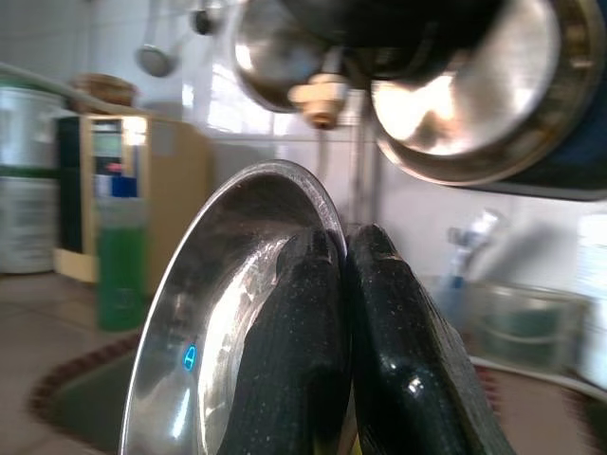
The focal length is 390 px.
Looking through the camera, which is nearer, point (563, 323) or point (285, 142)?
point (563, 323)

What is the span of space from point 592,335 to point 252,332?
0.498 metres

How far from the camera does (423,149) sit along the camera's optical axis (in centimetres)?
49.3

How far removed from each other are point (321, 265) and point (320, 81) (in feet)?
1.211

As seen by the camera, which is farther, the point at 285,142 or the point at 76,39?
the point at 76,39

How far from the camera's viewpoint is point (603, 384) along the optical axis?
41.0 centimetres

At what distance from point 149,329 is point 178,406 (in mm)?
41

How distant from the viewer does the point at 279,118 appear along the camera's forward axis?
2.147 ft

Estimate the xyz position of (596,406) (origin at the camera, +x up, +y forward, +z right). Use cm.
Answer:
(-19.3, 40.3, 31.0)

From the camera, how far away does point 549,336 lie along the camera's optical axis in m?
0.418

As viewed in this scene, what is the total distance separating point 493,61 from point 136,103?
60.3 cm

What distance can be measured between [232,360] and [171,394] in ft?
0.120

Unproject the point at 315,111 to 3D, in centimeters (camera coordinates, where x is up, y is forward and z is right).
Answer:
(12.1, 41.1, 1.3)

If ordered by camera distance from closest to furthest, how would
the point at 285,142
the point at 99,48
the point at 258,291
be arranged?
the point at 258,291 → the point at 285,142 → the point at 99,48

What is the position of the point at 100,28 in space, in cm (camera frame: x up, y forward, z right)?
(39.9, 77.9, -41.6)

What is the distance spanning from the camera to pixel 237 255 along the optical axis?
0.194m

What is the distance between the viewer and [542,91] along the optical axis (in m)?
0.414

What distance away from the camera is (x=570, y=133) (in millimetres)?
438

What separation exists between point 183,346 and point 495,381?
369mm

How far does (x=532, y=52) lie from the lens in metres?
0.414

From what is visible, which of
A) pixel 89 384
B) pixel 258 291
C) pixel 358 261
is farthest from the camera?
pixel 89 384

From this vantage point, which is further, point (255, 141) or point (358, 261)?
point (255, 141)

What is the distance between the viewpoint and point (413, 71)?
482 millimetres
